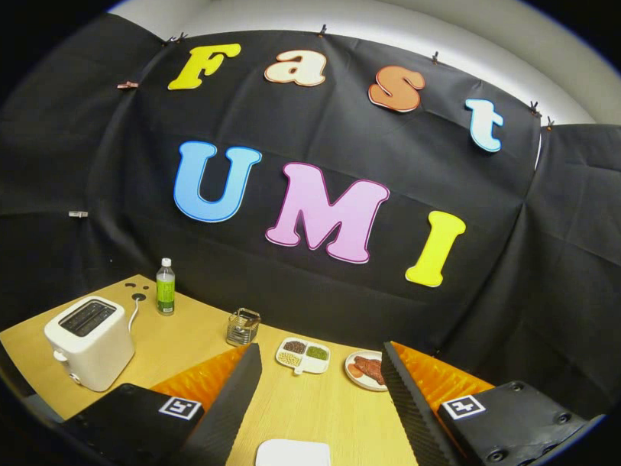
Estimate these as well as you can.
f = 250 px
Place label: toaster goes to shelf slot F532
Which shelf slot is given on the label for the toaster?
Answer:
Slot F532
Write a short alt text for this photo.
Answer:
A robot gripper reaches over a wooden table with a toaster and food, in front of a black backdrop with colourful letters.
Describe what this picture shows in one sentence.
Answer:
A wide-angle view shows two gripper fingers above a light wooden table with a white toaster, a green-labelled bottle and dishes of food, with large letters on a black cloth behind.
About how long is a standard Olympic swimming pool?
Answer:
50 metres
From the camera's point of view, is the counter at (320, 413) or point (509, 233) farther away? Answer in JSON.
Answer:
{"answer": "point (509, 233)"}
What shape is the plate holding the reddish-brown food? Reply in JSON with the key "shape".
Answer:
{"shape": "round"}
